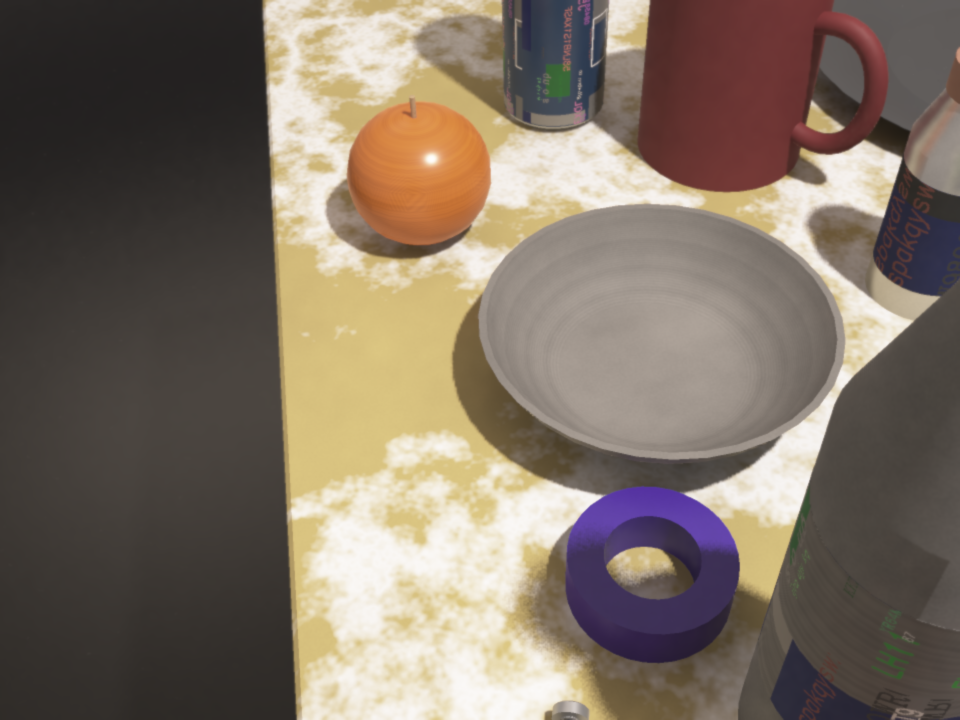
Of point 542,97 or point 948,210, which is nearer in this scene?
point 948,210

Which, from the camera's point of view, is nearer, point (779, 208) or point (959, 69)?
point (959, 69)

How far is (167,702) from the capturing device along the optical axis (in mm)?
1131

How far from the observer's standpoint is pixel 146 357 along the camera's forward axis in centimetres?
149.3

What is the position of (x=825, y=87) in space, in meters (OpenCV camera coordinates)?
(0.187, -0.147, 0.562)

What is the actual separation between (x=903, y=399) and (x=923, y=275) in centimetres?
24.4

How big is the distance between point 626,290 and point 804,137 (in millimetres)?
122

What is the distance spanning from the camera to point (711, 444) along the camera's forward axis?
0.38 m

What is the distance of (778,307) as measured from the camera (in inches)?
16.63

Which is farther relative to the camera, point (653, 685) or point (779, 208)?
point (779, 208)

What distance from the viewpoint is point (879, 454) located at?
207 millimetres

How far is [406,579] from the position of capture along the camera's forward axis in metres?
0.36

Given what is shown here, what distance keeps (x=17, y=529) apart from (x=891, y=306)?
1.16 metres

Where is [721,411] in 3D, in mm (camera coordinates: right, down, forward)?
(94, 20, 403)

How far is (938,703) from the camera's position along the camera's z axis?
239mm

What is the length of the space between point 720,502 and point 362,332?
166 mm

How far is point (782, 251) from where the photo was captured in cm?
42.4
